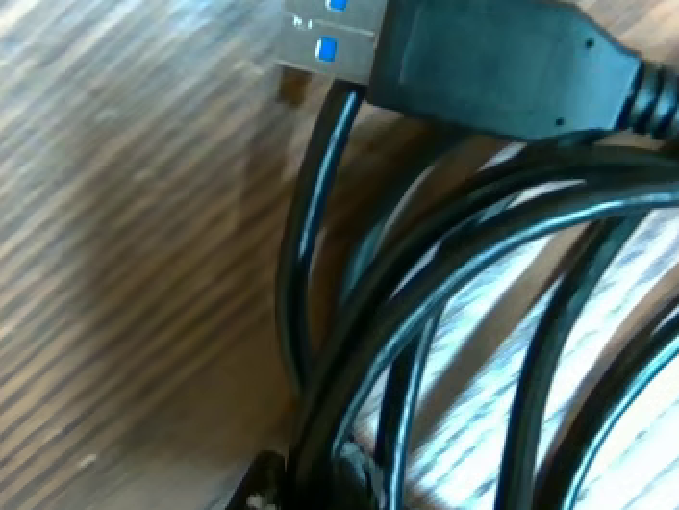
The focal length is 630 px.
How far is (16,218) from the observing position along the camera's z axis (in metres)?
0.093

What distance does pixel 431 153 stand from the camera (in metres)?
0.096

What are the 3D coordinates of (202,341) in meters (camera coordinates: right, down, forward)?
(-0.022, 0.014, 0.100)

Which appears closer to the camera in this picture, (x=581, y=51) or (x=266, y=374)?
(x=581, y=51)

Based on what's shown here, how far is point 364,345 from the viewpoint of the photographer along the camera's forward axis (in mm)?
88

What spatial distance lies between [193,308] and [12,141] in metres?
0.037

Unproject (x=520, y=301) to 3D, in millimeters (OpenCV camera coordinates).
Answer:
(29, 8, 104)

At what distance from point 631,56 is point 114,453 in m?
0.098

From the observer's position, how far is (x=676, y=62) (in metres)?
0.097

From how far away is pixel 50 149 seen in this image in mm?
91

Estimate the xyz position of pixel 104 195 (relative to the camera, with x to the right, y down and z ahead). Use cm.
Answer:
(-3.6, -0.9, 9.4)

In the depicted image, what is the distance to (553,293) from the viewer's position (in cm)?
10.4

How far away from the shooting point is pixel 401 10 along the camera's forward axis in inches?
3.17

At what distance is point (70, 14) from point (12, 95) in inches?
0.57

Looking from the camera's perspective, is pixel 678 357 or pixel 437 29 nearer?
pixel 437 29

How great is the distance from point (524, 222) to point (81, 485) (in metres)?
0.083

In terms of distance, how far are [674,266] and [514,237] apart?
3.6 cm

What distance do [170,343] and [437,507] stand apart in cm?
5.5

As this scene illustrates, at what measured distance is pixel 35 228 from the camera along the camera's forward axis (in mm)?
94

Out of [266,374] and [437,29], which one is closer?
[437,29]

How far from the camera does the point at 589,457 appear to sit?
0.353 ft
